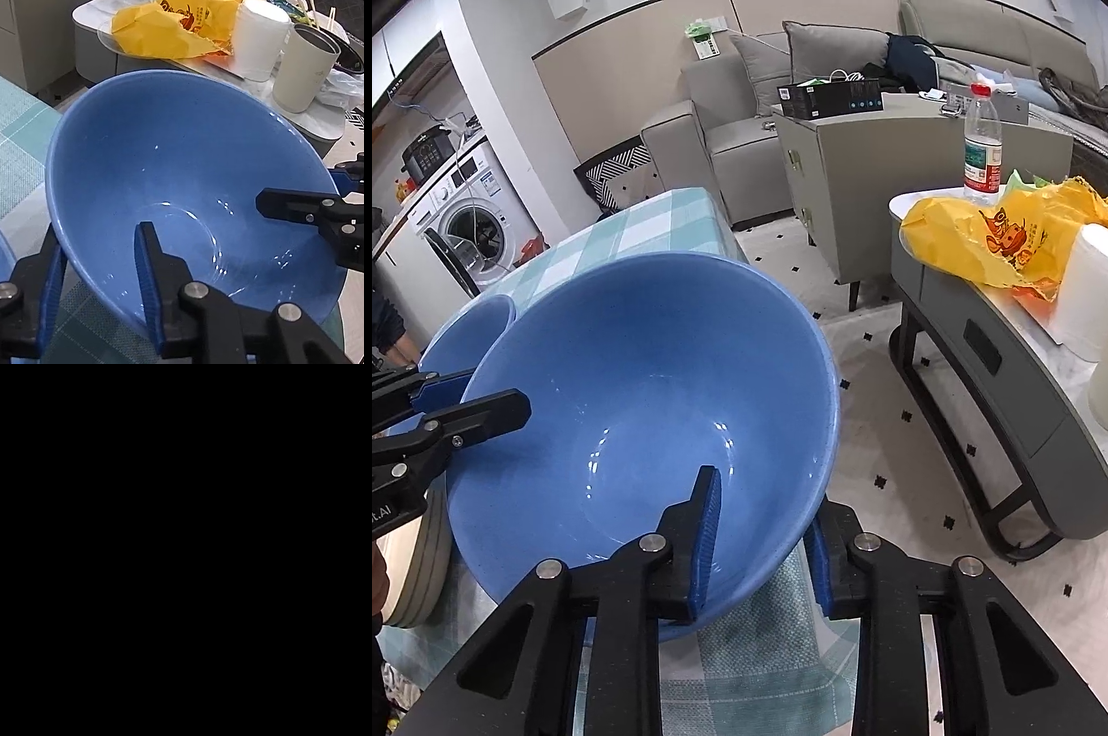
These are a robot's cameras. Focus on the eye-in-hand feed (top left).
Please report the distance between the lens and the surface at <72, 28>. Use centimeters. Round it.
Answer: About 69 cm.
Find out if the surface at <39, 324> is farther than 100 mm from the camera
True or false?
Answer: False.
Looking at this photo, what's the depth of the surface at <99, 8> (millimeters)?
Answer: About 587 mm.
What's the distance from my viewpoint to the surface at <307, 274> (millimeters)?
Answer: About 170 mm.
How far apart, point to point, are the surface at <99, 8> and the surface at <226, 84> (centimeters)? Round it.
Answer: About 54 cm.
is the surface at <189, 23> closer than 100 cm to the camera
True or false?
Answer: True.
